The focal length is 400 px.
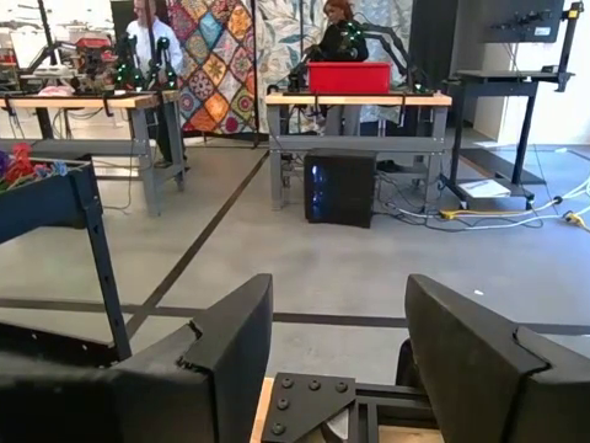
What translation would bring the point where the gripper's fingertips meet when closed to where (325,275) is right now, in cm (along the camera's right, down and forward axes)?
(15.4, 27.6, 209.3)

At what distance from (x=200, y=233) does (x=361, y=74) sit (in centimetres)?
153.4

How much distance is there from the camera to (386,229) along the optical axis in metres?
2.747

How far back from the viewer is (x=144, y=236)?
2702 mm

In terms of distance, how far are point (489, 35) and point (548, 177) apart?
5.428 feet

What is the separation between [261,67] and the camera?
16.432ft

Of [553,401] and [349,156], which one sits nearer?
[553,401]

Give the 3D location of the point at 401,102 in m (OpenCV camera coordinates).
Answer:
(0.711, -0.793, 2.648)

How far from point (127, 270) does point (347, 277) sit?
1.253 metres

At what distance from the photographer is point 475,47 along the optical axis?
111.59 inches

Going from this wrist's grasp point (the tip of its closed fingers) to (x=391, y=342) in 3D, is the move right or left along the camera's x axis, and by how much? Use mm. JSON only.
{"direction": "right", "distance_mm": 396}

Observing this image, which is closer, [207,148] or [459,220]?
[459,220]

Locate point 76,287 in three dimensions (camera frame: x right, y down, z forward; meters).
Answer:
(-1.170, 0.353, 2.145)

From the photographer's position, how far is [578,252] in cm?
236.2

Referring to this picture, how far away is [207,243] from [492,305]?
170.5 cm

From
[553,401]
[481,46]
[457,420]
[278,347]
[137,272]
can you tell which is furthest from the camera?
[481,46]

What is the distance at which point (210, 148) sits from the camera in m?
5.123

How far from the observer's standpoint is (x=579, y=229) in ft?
8.804

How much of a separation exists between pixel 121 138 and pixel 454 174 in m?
2.656

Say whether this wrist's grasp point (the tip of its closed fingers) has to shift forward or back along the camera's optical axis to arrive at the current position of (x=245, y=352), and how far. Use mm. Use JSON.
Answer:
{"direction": "back", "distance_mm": 33}

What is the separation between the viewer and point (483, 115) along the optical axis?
502.8 cm

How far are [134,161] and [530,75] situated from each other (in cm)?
293.1

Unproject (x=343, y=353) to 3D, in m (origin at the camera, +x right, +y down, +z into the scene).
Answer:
(0.199, 0.543, 1.622)

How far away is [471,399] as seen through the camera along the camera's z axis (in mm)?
72

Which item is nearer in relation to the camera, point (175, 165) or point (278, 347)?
point (278, 347)

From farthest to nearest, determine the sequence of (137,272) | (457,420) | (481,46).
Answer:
1. (481,46)
2. (137,272)
3. (457,420)

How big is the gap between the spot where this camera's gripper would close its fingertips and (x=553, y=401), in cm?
6.2
